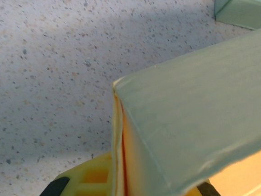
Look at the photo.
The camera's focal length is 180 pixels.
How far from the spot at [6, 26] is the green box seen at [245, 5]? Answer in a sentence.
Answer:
Measured in 3D, the distance from the green box seen at [245, 5] to the spot at [6, 26] is 10.4 inches.
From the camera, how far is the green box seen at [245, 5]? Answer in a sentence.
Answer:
From where the picture was taken, the green box seen at [245, 5] is about 7.9 inches away.
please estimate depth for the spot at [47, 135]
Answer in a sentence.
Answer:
The range from the camera to the spot at [47, 135] is 6.5 inches.
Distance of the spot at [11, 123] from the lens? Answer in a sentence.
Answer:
Looking through the camera, the spot at [11, 123] is about 6.4 inches away.
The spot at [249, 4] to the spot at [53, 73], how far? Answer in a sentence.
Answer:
The spot at [53, 73] lies at a distance from the spot at [249, 4] of about 9.0 inches.
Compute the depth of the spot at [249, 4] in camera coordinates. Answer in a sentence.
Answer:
From the viewpoint of this photo, the spot at [249, 4] is 7.8 inches away.
